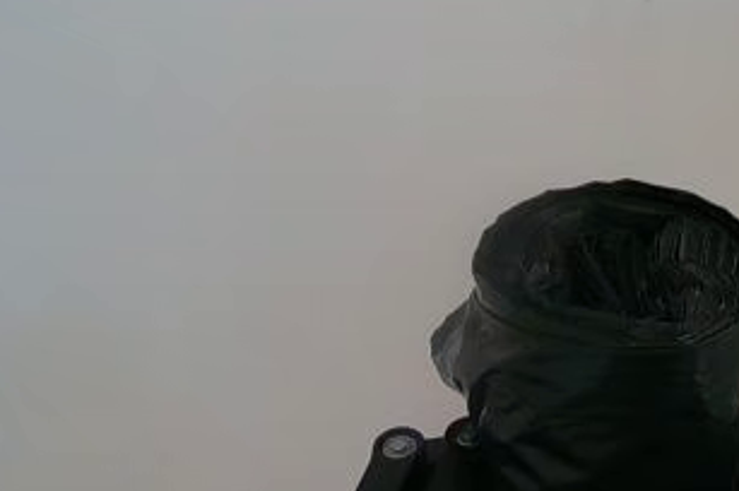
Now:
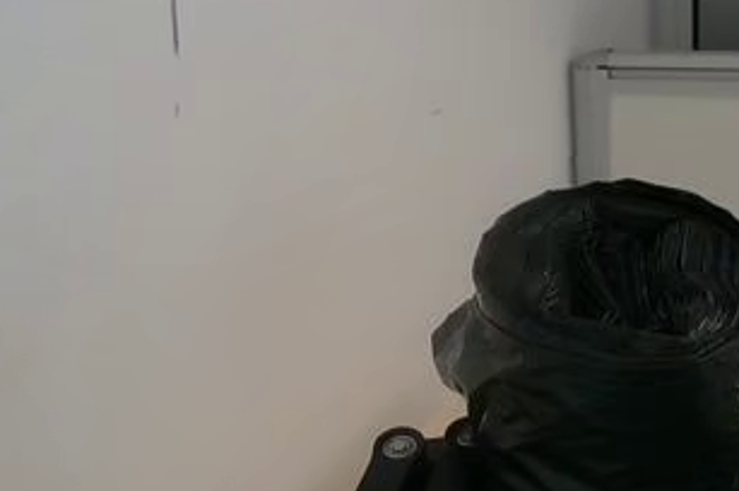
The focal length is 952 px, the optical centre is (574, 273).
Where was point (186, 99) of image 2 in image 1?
[656, 33]
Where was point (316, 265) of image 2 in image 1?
out of view
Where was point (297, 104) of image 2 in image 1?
[732, 27]
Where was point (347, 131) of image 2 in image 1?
out of view
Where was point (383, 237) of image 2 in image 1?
out of view
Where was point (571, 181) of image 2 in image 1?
out of view
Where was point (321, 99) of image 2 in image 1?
out of view
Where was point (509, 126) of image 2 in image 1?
out of view
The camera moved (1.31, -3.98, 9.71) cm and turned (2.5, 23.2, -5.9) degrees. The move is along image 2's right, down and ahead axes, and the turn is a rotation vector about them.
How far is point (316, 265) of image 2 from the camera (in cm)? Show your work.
Same point in image 1: out of view, so can't triangulate
Estimated depth ≈ 50.2 cm
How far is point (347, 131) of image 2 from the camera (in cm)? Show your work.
Same point in image 1: out of view, so can't triangulate
Estimated depth ≈ 51.2 cm
